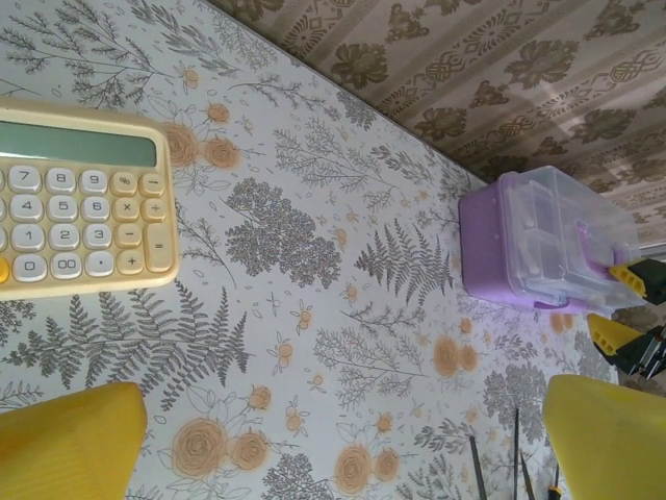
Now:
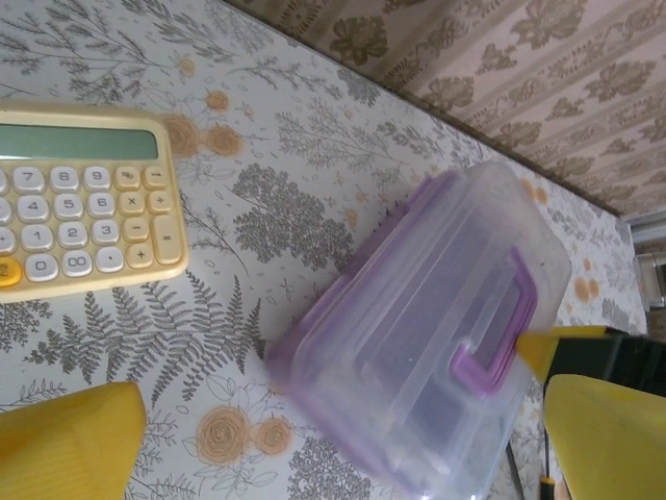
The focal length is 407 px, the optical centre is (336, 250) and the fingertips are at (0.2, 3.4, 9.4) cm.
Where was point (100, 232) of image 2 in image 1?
[92, 236]
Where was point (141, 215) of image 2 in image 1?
[134, 221]
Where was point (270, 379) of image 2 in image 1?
[250, 393]
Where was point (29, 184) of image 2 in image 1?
[25, 183]
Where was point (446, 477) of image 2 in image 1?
out of view
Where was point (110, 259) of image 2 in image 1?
[101, 264]
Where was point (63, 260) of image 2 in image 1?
[53, 262]
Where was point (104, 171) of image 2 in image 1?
[102, 175]
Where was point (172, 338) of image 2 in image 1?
[155, 346]
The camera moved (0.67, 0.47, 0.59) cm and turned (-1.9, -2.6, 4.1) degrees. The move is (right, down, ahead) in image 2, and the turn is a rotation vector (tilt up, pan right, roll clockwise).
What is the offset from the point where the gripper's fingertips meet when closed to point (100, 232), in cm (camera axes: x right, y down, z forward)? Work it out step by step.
In image 1: (92, 236)
Lens distortion: small
With the camera's turn undone = (92, 236) rotated by (1.9, 2.6, -4.1) degrees = (115, 239)
Parallax in x = 115 - 100 = 15 px
Pixels from centre = 115 - 336 = -221 px
Depth = (focal length · move right - pixels from centre · move ahead) / parallax = (407 · 0.67 - (-221) · 0.59) / 15 = (272.69 - (-130.39)) / 15 = 403.08 / 15 = 26.9 cm
Right of the camera ≈ -15.8 cm
Down from the camera ≈ -1.2 cm
Offset = (right, down, depth) - fingertips = (-15.8, -1.2, 26.9) - (0.2, 3.4, 9.4) = (-16.0, -4.6, 17.5) cm
If I closed now, would that point be between the fingertips? no
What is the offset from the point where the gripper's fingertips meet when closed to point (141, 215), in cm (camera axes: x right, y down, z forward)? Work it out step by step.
In image 1: (134, 221)
Lens distortion: small
With the camera's turn undone = (134, 221) rotated by (1.9, 2.6, -4.1) degrees = (154, 222)
Parallax in x = 154 - 141 = 13 px
Pixels from centre = 154 - 336 = -182 px
Depth = (focal length · move right - pixels from centre · move ahead) / parallax = (407 · 0.67 - (-182) · 0.59) / 13 = (272.69 - (-107.38)) / 13 = 380.07 / 13 = 29.2 cm
Right of the camera ≈ -14.2 cm
Down from the camera ≈ -2.6 cm
Offset = (right, down, depth) - fingertips = (-14.2, -2.6, 29.2) - (0.2, 3.4, 9.4) = (-14.4, -6.0, 19.8) cm
If I closed now, would that point be between the fingertips? no
